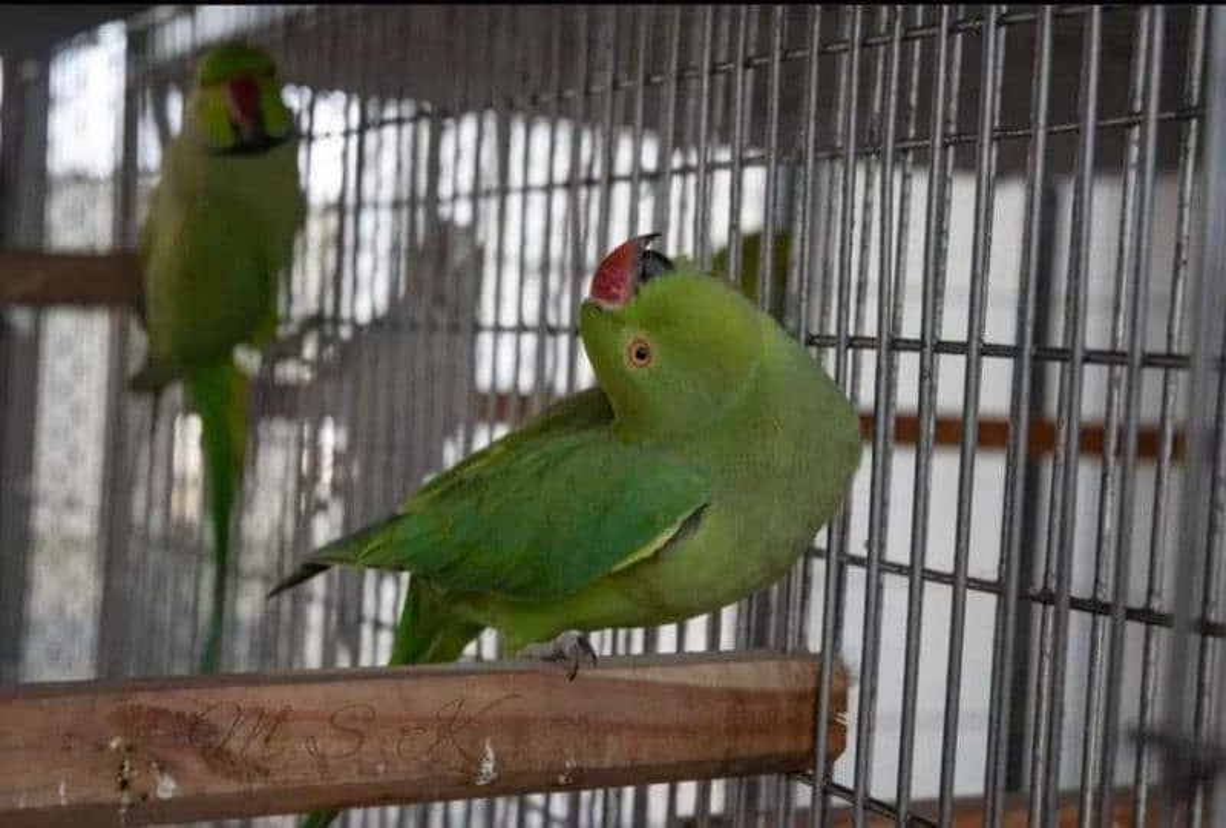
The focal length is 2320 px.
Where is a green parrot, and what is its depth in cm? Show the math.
Pixel: (221, 264)
Opposite edges: (203, 669), (235, 43)
Apparent span = √((235 − 203)² + (669 − 43)²) = 627 px
Real span ≈ 37.0 cm
Distance = focal length × real span / apparent span = 2320 × 37.0 / 627 = 136.9 cm
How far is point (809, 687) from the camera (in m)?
0.925
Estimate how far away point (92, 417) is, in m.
1.629
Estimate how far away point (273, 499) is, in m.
1.416
